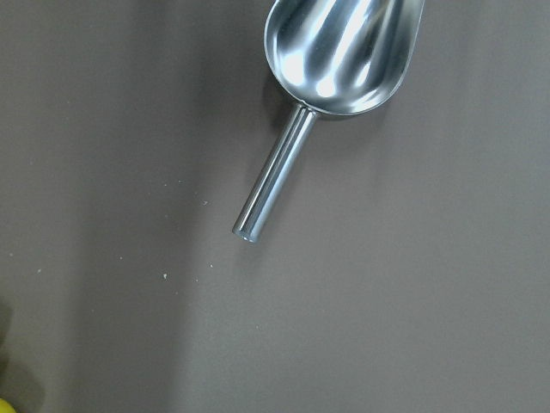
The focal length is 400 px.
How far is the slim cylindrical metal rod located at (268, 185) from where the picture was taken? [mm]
255 mm.
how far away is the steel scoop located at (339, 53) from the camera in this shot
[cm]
28 cm.
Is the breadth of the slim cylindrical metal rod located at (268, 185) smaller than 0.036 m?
Yes.
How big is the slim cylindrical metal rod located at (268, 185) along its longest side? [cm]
9 cm.
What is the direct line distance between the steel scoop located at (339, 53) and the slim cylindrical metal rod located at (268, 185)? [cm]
11 cm.
